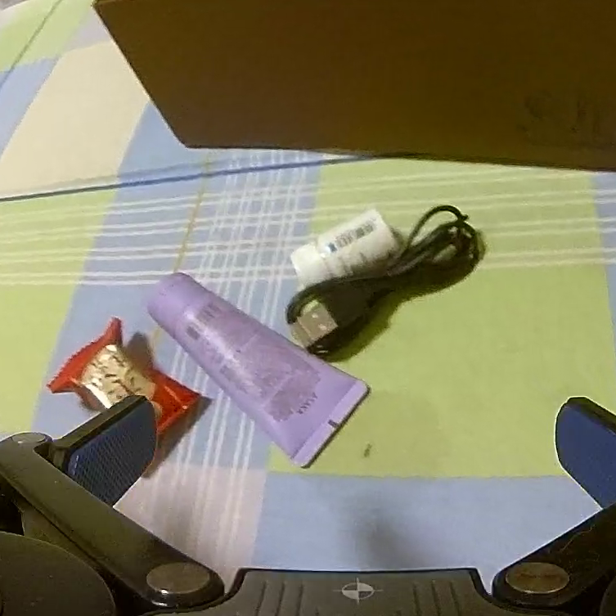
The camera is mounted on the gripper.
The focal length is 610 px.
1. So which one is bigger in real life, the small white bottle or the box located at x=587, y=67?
box
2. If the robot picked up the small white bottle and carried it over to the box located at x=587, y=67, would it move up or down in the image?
up
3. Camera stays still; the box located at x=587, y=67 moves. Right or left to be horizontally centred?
left
